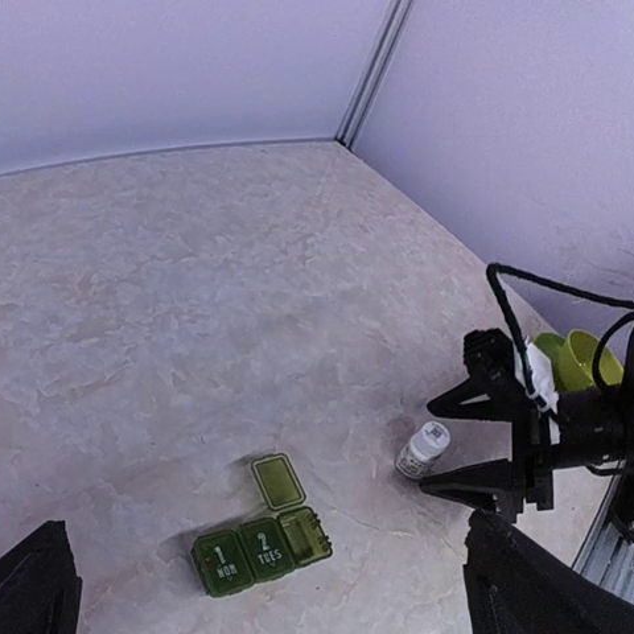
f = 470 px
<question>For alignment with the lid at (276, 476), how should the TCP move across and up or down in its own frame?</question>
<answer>0.8 cm to the right, then 15.2 cm down</answer>
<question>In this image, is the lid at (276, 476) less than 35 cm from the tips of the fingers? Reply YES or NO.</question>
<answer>YES</answer>
